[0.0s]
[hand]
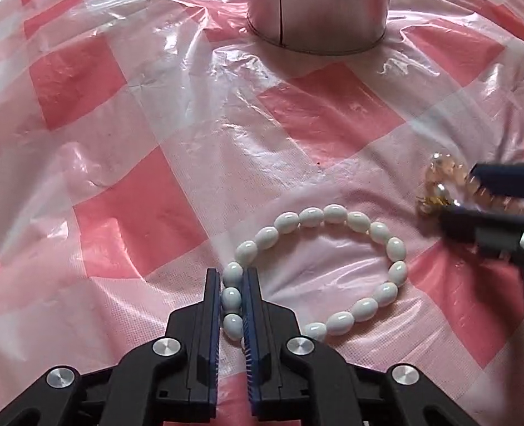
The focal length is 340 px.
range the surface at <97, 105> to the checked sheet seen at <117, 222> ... 8 centimeters.
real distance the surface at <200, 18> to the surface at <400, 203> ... 17 centimeters.
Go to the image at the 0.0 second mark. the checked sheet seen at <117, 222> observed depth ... 15 centimeters.
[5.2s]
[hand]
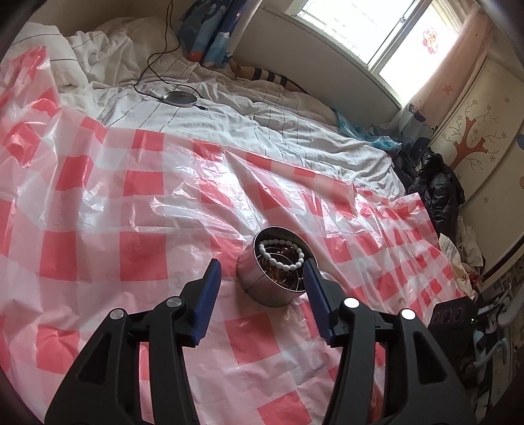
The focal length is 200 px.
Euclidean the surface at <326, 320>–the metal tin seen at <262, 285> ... 15 centimeters.
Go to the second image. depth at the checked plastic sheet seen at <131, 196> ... 22 centimeters.
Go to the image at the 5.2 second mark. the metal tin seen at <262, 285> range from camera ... 22 centimeters.
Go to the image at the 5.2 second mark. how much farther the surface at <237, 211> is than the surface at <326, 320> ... 24 centimeters.
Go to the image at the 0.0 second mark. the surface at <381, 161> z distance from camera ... 15 centimeters.
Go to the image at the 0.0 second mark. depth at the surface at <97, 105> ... 18 centimeters.
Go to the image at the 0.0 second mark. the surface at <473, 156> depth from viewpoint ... 15 centimeters.
